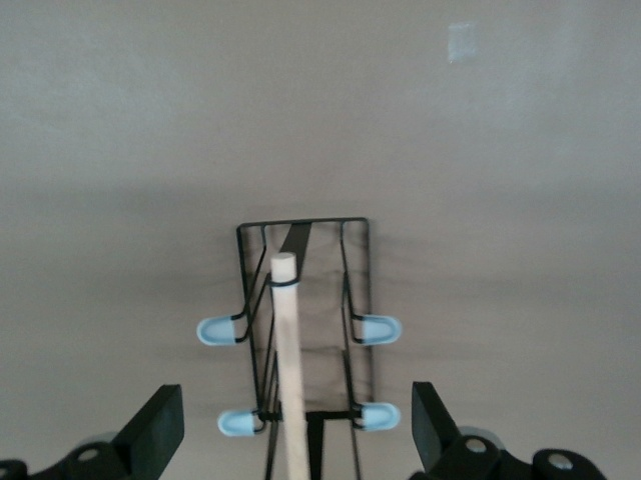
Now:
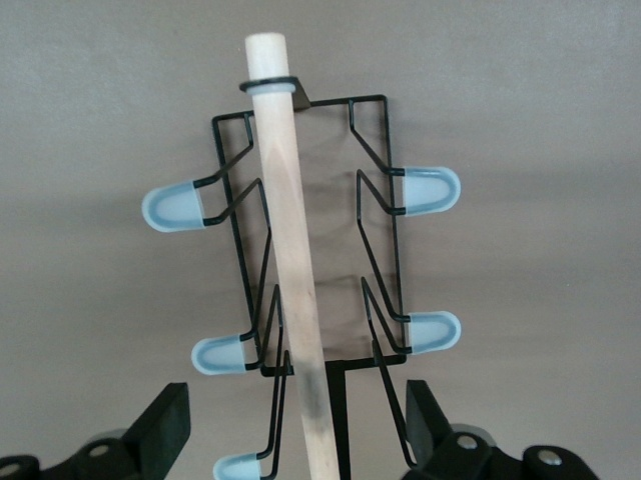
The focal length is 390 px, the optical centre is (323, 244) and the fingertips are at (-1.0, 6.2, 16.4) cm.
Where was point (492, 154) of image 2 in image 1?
[447, 265]
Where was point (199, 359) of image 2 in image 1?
[223, 424]
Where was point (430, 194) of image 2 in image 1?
[380, 332]
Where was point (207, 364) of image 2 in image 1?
[227, 428]
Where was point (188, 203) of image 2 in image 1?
[226, 328]
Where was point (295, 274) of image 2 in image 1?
[292, 386]
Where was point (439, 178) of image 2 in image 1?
[385, 323]
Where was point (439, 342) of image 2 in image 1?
[384, 423]
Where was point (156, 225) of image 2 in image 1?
[204, 340]
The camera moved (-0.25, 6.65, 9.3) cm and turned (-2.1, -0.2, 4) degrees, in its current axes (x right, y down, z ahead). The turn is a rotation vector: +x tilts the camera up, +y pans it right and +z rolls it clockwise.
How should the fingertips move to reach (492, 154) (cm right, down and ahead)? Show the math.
Same point in image 1: (447, 265)
Lens distortion: small
Without the rotation = (447, 265) rotated by (2.1, 0.2, -4) degrees = (449, 242)
Parallax in y = 242 − 154 = 88 px
Pixels from centre = 242 − 244 = -2 px
Depth = (focal length × move down − pixels from centre × move ahead) / parallax = (390 × 6.65 − (-2) × 9.3) / 88 = (2593.5 − (-18.6)) / 88 = 2612.1 / 88 = 29.7 cm
Right of the camera = (x − centre x) × depth / focal length = (492 − 323) × 29.7 / 390 = 12.9 cm
Down from the camera = (y − centre y) × depth / focal length = (154 − 244) × 29.7 / 390 = -6.9 cm
From the fingertips = (right, down, depth) − fingertips = (12.9, -6.9, 29.7) − (-1.0, 6.2, 16.4) = (13.9, -13.1, 13.3) cm
Between the fingers? no
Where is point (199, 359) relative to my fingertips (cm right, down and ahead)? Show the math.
Same point in image 1: (223, 424)
Lens distortion: small
Without the rotation = (223, 424) rotated by (2.1, 0.2, -4) degrees = (238, 413)
Parallax in y = 413 − 359 = 54 px
Pixels from centre = 413 − 244 = 169 px
Depth = (focal length × move down − pixels from centre × move ahead) / parallax = (390 × 6.65 − 169 × 9.3) / 54 = (2593.5 − 1571.7) / 54 = 1021.8 / 54 = 18.9 cm
Right of the camera = (x − centre x) × depth / focal length = (199 − 323) × 18.9 / 390 = -6.0 cm
Down from the camera = (y − centre y) × depth / focal length = (359 − 244) × 18.9 / 390 = 5.6 cm
From the fingertips = (right, down, depth) − fingertips = (-6.0, 5.6, 18.9) − (-1.0, 6.2, 16.4) = (-5.0, -0.6, 2.5) cm
Between the fingers? no
